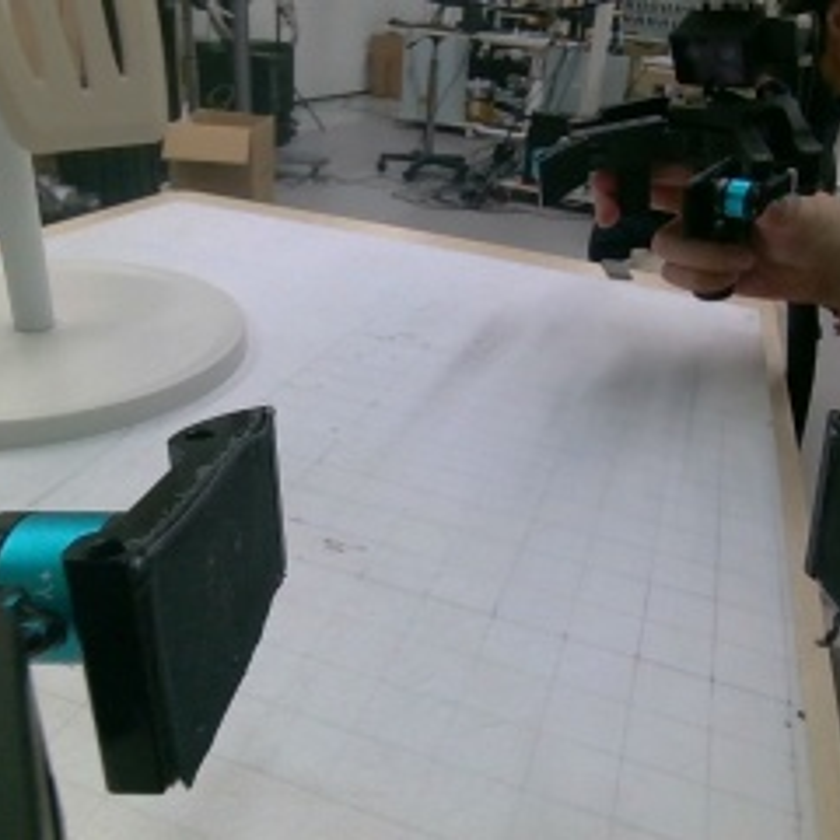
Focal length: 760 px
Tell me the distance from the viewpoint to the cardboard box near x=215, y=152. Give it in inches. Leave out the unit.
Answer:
99.9
